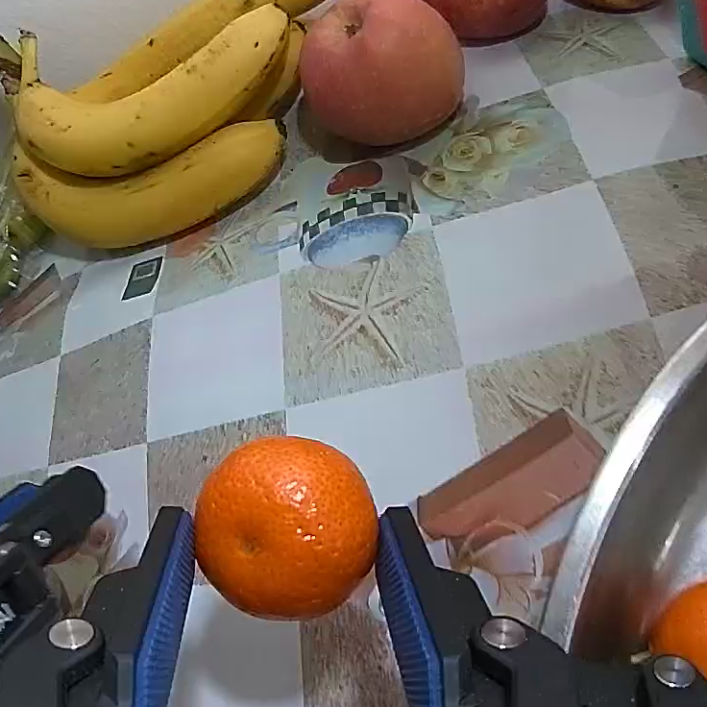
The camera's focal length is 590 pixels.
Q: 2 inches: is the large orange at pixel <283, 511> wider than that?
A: no
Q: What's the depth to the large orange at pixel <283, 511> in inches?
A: 4.3
